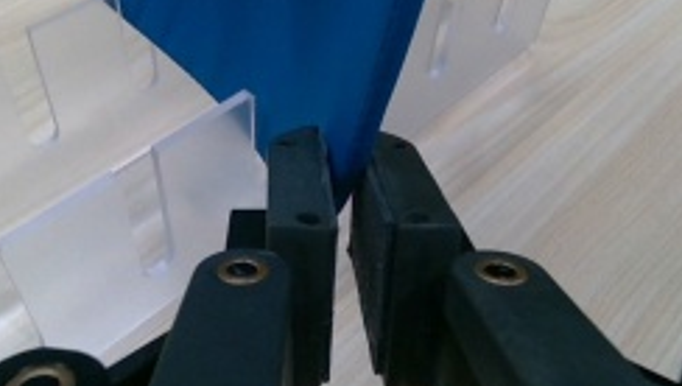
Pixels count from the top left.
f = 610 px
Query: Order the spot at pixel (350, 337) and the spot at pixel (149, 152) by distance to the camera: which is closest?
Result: The spot at pixel (149, 152).
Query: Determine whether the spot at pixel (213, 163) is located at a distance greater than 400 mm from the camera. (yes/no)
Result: No.
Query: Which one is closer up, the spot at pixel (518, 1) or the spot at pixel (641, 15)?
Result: The spot at pixel (518, 1).
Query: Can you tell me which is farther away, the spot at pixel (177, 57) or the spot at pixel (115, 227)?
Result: The spot at pixel (177, 57).
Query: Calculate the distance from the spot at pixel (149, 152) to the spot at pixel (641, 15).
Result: About 247 mm.
